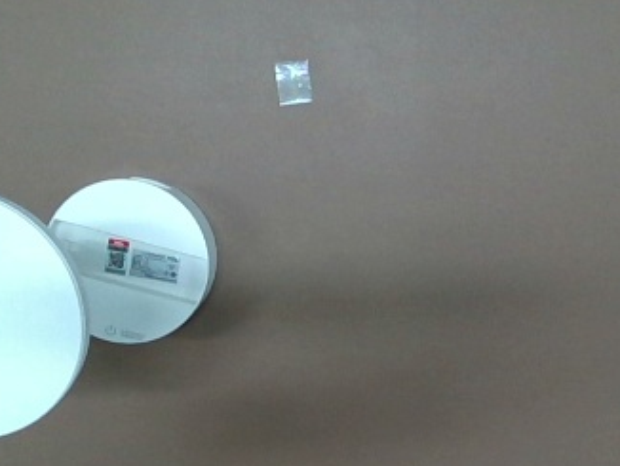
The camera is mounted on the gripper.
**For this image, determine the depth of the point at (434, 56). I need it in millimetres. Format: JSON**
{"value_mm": 534}

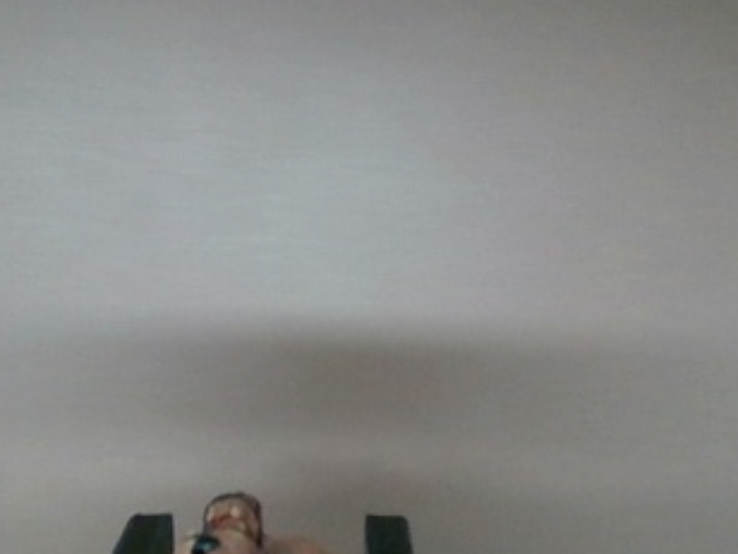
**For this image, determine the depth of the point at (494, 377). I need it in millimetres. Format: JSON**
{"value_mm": 299}

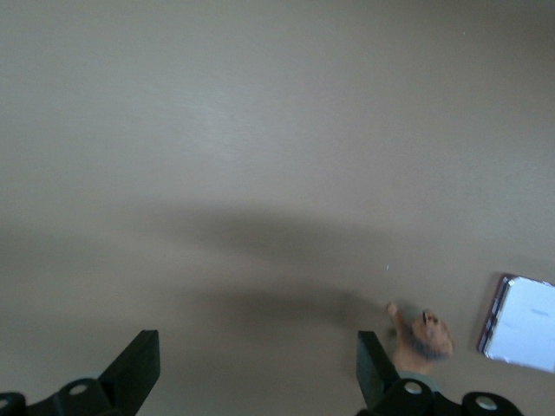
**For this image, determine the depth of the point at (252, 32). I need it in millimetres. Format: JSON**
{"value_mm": 285}

